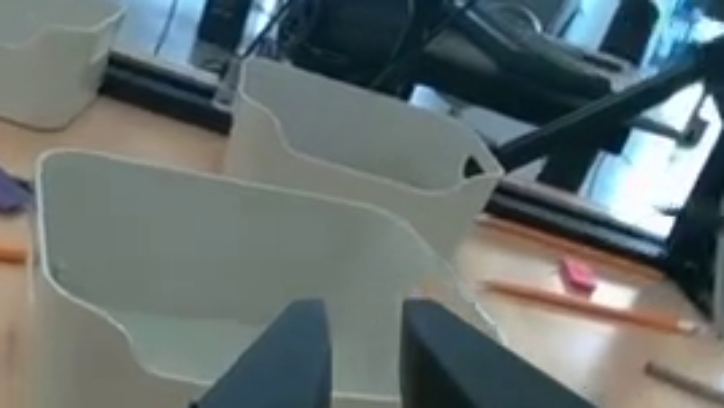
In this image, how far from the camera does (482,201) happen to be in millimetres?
600

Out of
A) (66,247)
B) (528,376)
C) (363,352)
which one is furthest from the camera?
(363,352)

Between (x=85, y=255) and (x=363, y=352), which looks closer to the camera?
(x=85, y=255)

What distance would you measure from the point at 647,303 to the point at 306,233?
1.238 feet

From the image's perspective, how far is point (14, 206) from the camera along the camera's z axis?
49.5 cm

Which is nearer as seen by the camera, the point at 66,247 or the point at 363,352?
the point at 66,247

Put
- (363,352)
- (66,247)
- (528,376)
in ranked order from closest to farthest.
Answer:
(528,376), (66,247), (363,352)

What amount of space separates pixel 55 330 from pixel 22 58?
34.5 centimetres

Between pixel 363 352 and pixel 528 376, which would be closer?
pixel 528 376

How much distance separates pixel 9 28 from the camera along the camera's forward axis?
70.6 cm

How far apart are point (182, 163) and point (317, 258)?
23.2 cm

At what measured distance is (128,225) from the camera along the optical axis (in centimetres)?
42.2

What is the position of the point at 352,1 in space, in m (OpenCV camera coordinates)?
(-0.010, -0.166, 0.718)

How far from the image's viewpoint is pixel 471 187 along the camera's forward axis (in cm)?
58.4

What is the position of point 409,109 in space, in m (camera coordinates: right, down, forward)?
(0.035, -0.074, 0.685)

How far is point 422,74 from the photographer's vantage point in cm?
121.1

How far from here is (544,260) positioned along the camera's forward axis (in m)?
0.74

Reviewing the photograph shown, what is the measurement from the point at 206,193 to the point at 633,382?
1.057 ft

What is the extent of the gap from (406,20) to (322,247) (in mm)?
322

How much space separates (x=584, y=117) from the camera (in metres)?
0.80

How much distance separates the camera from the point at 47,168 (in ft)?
1.23

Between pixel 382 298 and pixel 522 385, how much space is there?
40.2 centimetres

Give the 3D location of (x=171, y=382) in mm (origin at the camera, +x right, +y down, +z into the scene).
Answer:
(-69, 64, 310)
